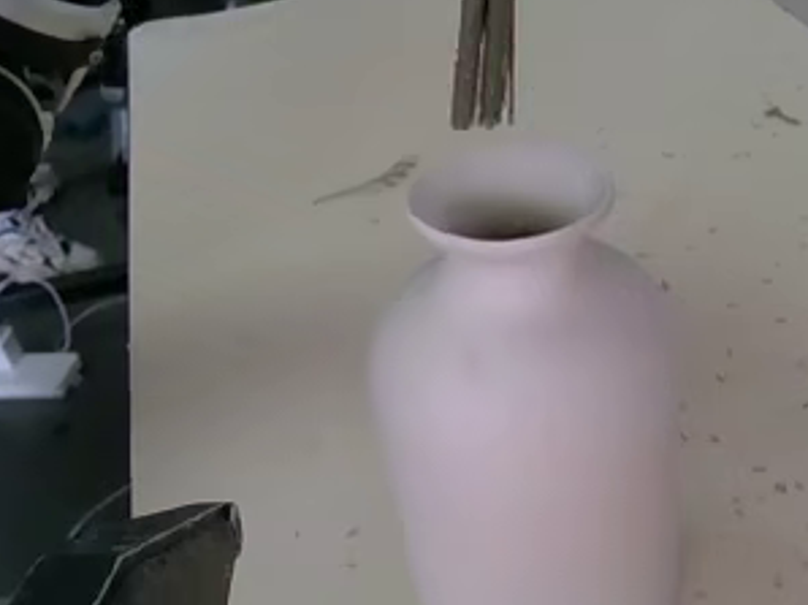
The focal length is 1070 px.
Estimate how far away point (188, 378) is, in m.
0.42
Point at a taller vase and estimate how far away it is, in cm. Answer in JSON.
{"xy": [524, 351], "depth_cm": 23.0}
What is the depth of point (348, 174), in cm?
54.1
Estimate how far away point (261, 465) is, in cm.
38.2
